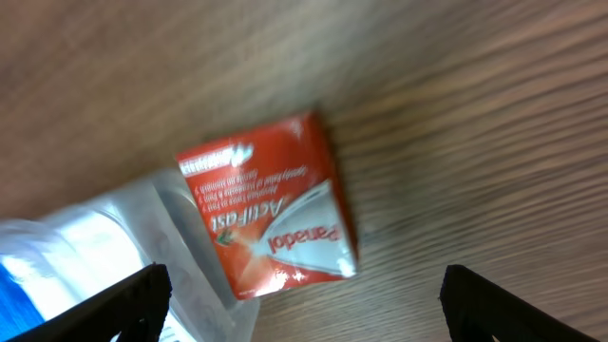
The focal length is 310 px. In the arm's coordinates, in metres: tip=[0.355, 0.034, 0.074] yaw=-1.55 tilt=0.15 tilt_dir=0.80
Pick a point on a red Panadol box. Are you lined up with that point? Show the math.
Red Panadol box: at (260, 175)
Going straight down, the gripper lands at: (313, 210)
Offset right in the image ≈ -0.024 m
Offset up in the image ≈ 0.016 m
Image right, in the arm's axes = (cos(yaw), sin(yaw)) = (cos(-1.55), sin(-1.55)) = (0.021, -1.000)
Image up, in the arm's axes = (-sin(yaw), cos(yaw)) = (1.000, 0.021)
Move = offset right * image right + offset up * image up = -0.024 * (0.021, -1.000) + 0.016 * (1.000, 0.021) = (0.015, 0.024) m
Target = tip + move = (0.355, 0.034) + (0.015, 0.024) = (0.370, 0.058) m
Distance to move = sqrt(0.015^2 + 0.024^2) = 0.028 m
Lined up (within 0.02 m)? 0.028 >= 0.02, so no
